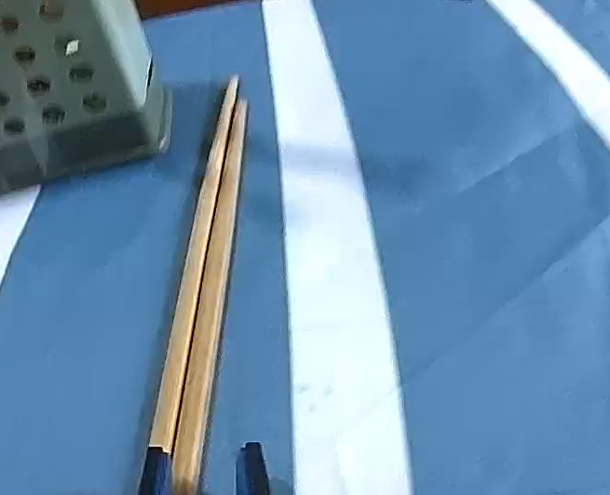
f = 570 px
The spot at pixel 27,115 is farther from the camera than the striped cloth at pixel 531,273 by 1.6in.
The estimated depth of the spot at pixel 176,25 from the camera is 12.5in.
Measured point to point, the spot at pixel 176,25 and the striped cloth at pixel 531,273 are 9.8in apart.
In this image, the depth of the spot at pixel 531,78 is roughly 9.5in.
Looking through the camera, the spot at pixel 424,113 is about 8.9in away.
